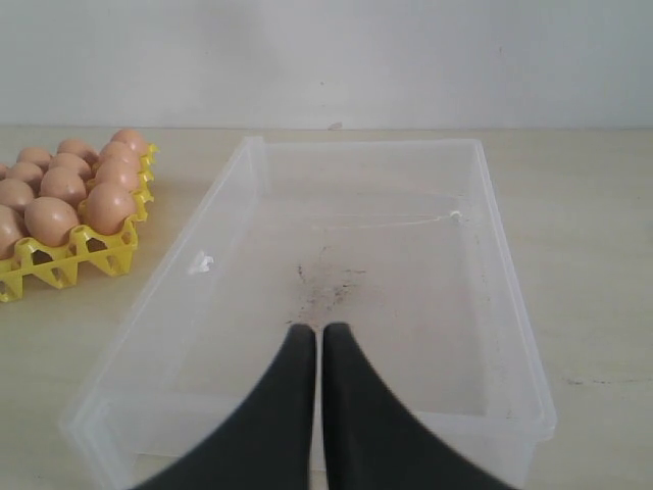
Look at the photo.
[request] Could you estimate the x, y, z coordinates of the brown egg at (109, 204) relative to the camera? I'd like them in cm, and the axes are x right, y down, z forward.
[reply] (-20.0, -1.7, 47.0)
